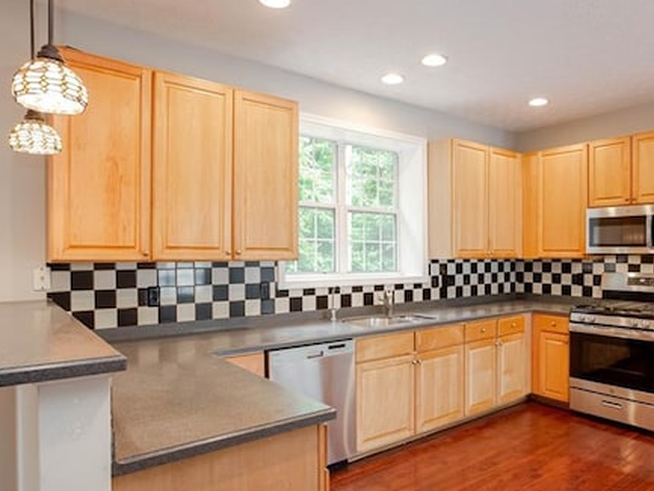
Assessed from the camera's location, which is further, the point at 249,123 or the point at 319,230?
the point at 319,230

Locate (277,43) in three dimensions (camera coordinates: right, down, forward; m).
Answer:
(-0.28, -1.18, 3.04)

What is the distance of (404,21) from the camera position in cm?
267

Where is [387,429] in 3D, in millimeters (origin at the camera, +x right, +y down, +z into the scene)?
(408, 1231, 3249)

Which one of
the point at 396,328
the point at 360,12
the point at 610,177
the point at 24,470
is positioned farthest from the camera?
the point at 610,177

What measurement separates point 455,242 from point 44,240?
281cm

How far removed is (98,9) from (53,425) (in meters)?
2.39

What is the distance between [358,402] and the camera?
3.12m

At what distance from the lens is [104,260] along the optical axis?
2562 millimetres

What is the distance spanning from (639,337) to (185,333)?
316cm

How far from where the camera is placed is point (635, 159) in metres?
3.75

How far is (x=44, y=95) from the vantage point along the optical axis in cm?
142

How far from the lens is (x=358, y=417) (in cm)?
312

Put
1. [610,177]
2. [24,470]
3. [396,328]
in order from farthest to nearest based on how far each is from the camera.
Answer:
[610,177]
[396,328]
[24,470]

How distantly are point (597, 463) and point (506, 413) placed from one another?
1.05m

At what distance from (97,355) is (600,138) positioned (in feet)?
14.6

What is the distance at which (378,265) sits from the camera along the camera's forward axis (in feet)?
13.8

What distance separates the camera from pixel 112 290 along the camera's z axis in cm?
290

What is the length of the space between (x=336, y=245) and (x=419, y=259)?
2.53 ft

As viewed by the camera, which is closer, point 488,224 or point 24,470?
point 24,470

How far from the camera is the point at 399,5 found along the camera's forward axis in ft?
8.22

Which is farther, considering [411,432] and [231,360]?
[411,432]

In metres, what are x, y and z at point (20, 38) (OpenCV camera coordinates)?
(-1.48, -1.01, 2.70)
